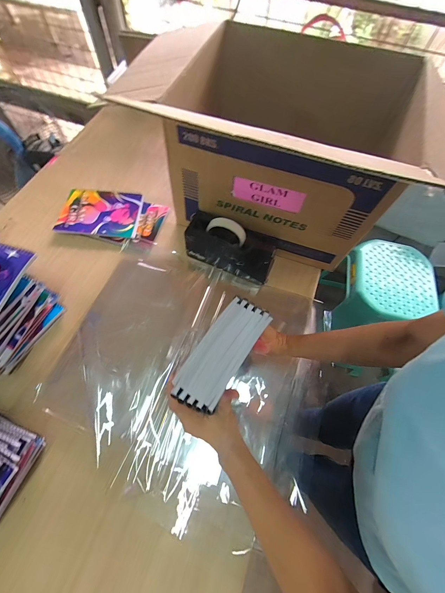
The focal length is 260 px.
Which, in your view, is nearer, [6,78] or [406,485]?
[406,485]

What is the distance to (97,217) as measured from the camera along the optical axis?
0.655 m

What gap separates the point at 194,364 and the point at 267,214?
36.1 cm

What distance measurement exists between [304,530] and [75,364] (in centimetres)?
46.6

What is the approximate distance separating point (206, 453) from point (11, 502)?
12.83 inches

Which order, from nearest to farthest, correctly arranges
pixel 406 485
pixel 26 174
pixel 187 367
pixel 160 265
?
pixel 406 485
pixel 187 367
pixel 160 265
pixel 26 174

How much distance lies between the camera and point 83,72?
108.4cm

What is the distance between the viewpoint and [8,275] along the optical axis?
40.0 centimetres

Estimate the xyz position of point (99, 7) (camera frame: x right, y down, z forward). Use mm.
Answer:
(-411, -963, 798)

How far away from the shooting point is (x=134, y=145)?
76.8cm

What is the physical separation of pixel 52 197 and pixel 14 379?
0.499m

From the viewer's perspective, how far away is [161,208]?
0.682 meters

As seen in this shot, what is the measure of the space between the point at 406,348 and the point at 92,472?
1.800ft

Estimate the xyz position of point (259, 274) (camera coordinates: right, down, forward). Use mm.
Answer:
(82, -52, 590)

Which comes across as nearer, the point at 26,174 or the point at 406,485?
the point at 406,485

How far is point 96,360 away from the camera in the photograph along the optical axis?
0.516 meters

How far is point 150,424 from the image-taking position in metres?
0.469

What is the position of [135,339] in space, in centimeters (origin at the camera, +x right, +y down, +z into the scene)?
(-19.0, 9.1, 54.9)

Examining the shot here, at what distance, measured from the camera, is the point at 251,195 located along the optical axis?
51.4 centimetres

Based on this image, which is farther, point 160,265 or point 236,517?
point 160,265

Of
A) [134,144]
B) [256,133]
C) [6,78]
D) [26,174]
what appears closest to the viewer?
[256,133]

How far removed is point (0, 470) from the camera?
1.097ft

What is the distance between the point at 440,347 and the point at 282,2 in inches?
42.64
